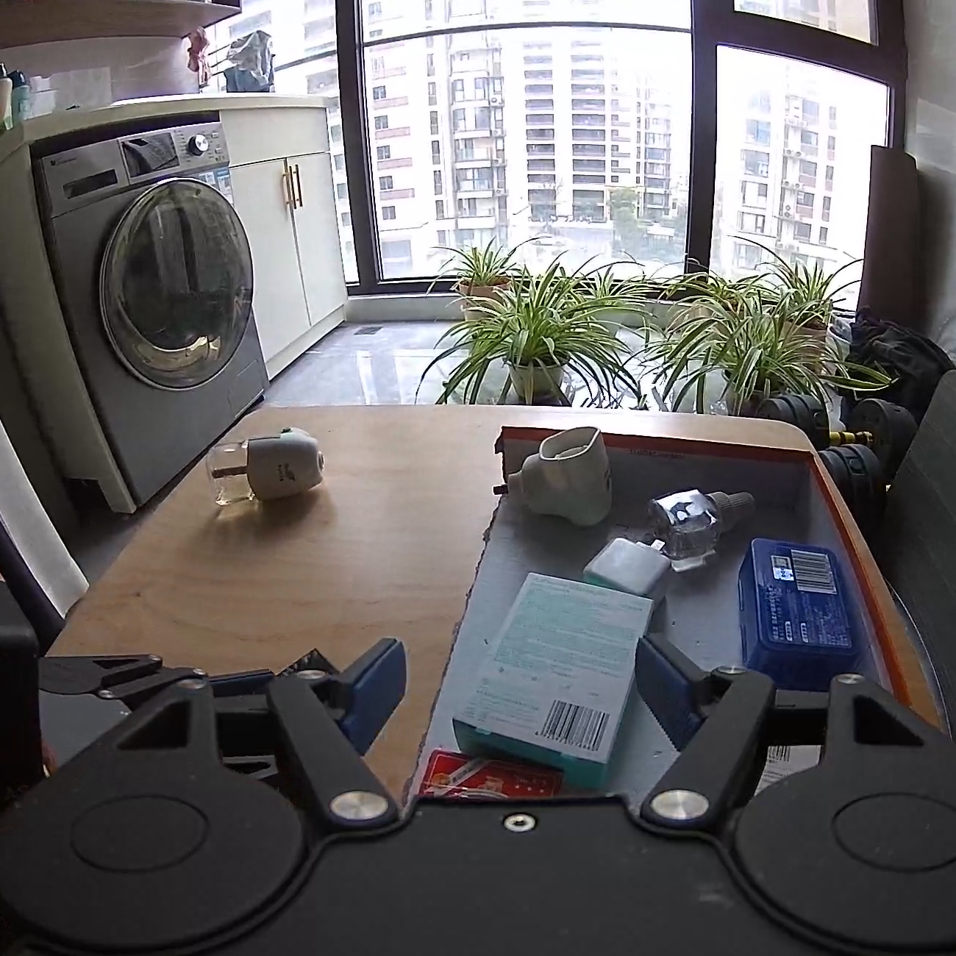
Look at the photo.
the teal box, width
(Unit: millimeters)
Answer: ~67 millimetres
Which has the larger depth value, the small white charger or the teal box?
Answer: the small white charger
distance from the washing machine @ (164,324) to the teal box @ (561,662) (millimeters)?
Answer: ~1158 millimetres
